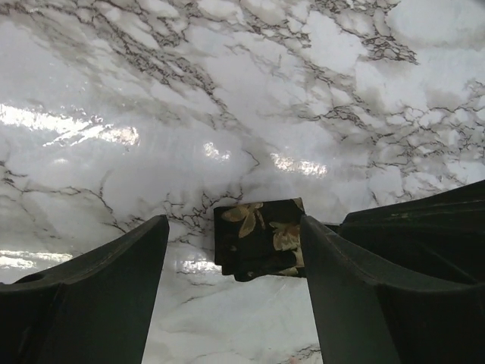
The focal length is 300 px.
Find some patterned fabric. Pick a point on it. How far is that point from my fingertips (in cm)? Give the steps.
Where the fingertips would meet: at (231, 223), depth ≈ 14.9 cm
Patterned fabric: at (256, 234), depth ≈ 19.1 cm
Forward = object depth - fingertip depth = 19.1 - 14.9 = 4.2 cm
Right of the fingertips ≈ 1.4 cm
Down from the fingertips ≈ 1.3 cm
Straight-line distance = √(forward² + right² + down²) = √(4.2² + 1.4² + 1.3²) = 4.6 cm
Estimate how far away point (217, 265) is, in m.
0.218
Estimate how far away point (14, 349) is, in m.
0.056
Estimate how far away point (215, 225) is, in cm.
19.6
